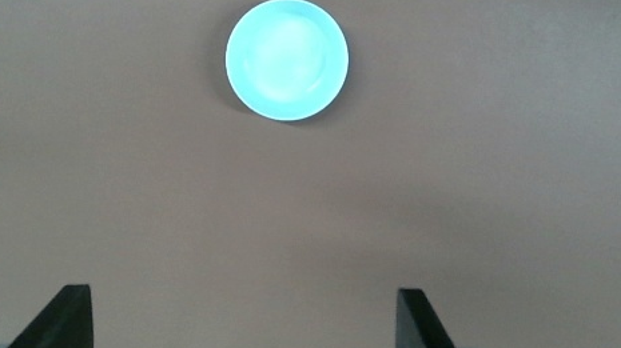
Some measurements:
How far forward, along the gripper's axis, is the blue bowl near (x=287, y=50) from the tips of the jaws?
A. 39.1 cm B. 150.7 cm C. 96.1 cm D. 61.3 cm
A
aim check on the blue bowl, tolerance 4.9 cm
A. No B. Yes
A
